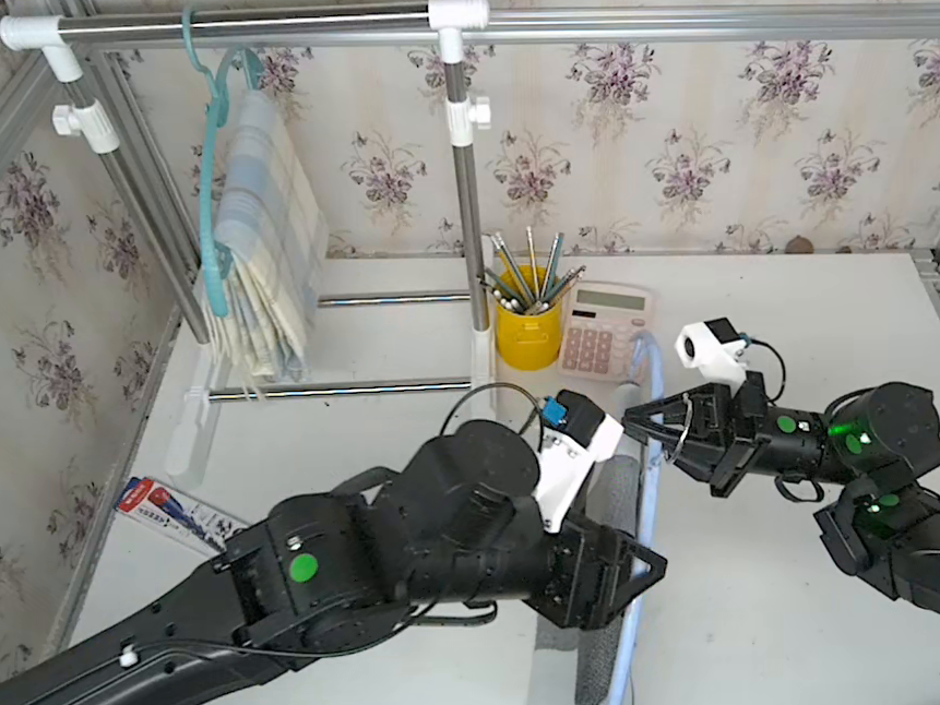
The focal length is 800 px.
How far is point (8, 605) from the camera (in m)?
0.856
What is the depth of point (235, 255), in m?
0.778
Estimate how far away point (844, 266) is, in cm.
124.8
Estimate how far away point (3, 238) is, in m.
0.857
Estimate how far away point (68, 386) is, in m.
0.966
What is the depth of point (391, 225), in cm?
122.6
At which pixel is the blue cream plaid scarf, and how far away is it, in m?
(272, 247), 0.849 m
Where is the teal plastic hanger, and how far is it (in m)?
(221, 258), 0.775 m
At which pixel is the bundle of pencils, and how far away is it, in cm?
(530, 284), 106.9 cm
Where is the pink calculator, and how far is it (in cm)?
(599, 320), 112.1 cm
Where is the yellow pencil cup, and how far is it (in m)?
(523, 342), 1.035 m
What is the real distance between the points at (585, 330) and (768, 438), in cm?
53.6
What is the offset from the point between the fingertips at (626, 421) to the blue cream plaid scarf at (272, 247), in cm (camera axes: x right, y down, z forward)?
-35.5, -16.2, 21.0
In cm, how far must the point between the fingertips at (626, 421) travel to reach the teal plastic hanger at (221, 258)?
42.8
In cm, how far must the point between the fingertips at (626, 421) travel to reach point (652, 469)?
4.5
